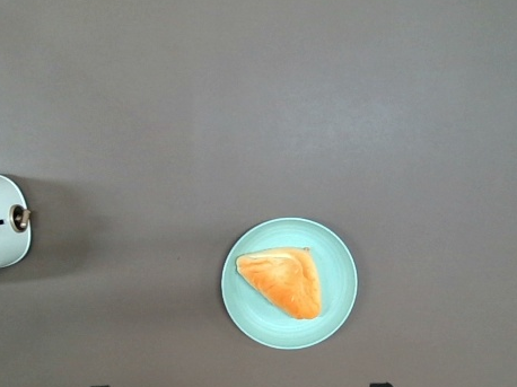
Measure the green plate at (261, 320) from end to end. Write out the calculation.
Actual size ≈ 20.2 cm
Edges: (221, 283), (357, 283)
Size in the image = 357 - 221 = 136 px
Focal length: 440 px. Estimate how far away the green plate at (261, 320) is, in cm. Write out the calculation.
Distance from the camera = focal length × actual size / size in the image = 440 × 20.2 / 136 = 65.4 cm
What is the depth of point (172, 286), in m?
0.66
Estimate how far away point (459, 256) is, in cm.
66.6
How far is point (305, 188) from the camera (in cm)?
64.5
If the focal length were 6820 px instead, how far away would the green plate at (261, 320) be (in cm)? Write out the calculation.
Distance from the camera = focal length × actual size / size in the image = 6820 × 20.2 / 136 = 1013.0 cm
